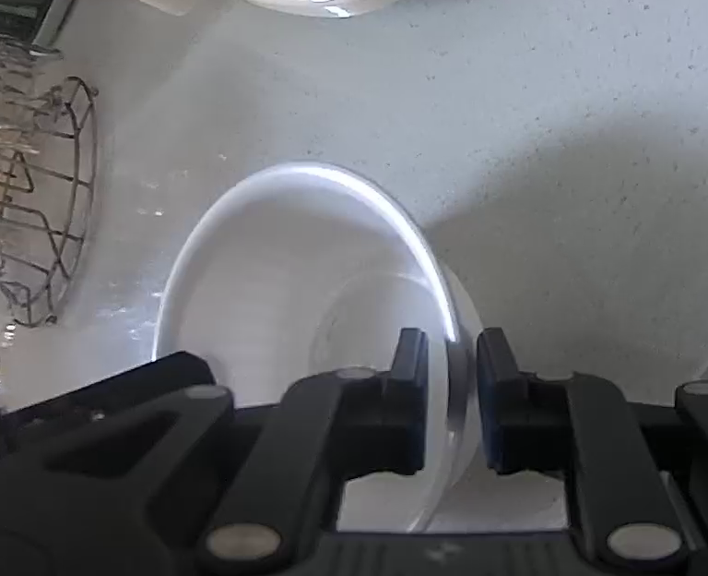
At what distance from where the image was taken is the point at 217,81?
1.019 ft

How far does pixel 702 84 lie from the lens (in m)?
0.16

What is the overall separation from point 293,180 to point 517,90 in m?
0.08

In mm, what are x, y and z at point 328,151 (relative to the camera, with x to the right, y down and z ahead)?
(-10, -51, 255)

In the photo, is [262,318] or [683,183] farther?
[262,318]

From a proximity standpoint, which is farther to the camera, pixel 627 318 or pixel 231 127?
pixel 231 127

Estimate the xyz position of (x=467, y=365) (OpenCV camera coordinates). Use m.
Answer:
(0.022, 0.015, 0.131)

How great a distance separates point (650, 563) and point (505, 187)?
0.16 metres

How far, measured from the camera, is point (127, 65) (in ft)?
1.24

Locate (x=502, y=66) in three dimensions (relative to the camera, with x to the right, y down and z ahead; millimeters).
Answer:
(47, -71, 205)

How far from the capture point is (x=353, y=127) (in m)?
0.25

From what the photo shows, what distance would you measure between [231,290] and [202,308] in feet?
0.04

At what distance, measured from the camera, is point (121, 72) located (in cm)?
38.2

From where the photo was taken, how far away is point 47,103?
1.362 ft

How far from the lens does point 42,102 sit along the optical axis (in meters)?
0.40

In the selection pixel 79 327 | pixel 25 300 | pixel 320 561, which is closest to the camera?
pixel 320 561

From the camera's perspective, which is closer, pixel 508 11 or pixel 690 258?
pixel 690 258

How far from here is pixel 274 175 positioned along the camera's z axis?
0.569 feet

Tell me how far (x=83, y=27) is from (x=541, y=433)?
0.46 metres

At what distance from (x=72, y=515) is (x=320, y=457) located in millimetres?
29

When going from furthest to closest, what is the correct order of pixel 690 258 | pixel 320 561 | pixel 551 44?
pixel 551 44 → pixel 690 258 → pixel 320 561

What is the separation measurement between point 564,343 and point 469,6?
4.67 inches

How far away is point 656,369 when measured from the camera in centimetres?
16.6
